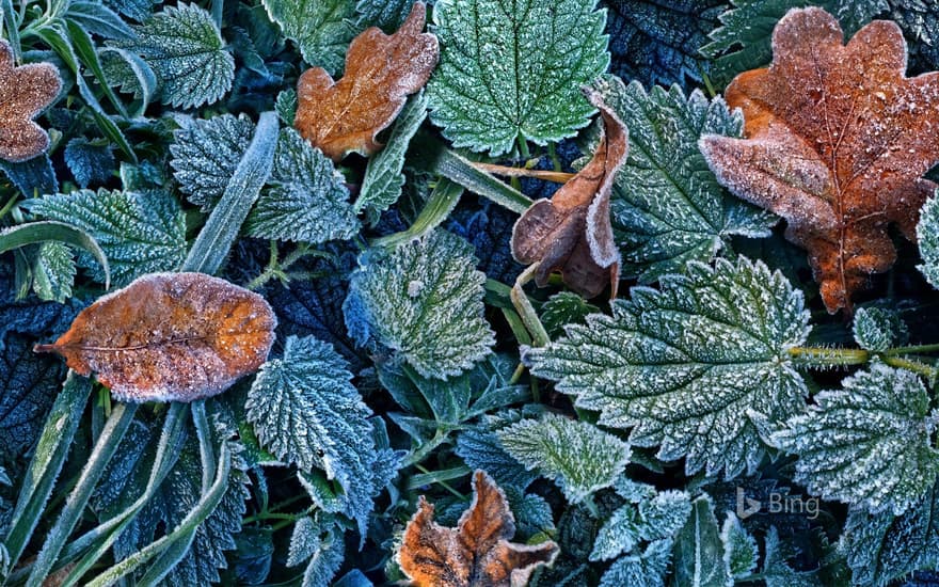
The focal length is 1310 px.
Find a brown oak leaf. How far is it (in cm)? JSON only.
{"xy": [170, 337], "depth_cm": 32.6}
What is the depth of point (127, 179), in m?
0.339
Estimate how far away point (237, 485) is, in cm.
32.8
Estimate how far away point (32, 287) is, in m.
0.336
